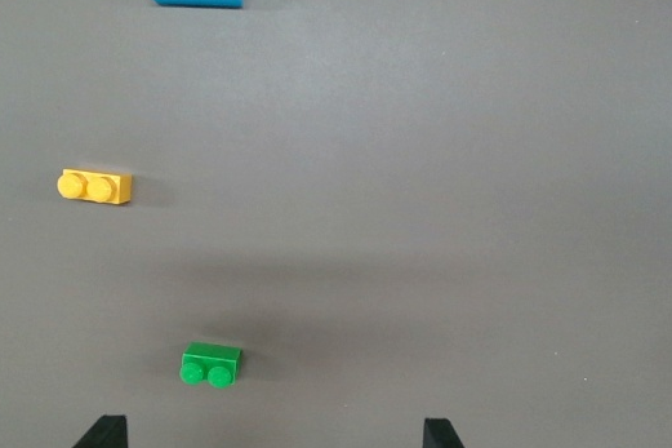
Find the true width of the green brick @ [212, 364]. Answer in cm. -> 6.7
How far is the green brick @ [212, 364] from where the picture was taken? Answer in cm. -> 58.0
